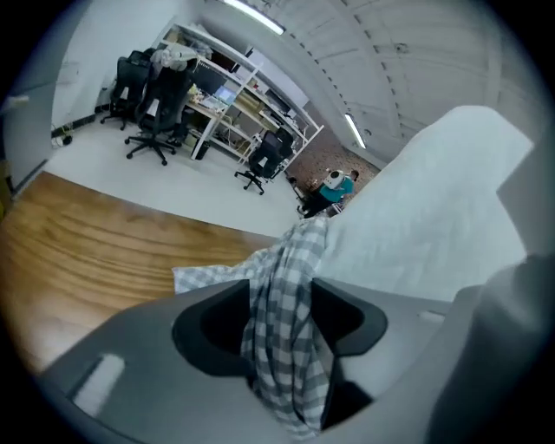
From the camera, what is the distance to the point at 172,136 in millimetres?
1022

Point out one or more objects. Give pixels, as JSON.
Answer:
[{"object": "pillow", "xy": [426, 234]}, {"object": "checked pillowcase", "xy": [282, 303]}]
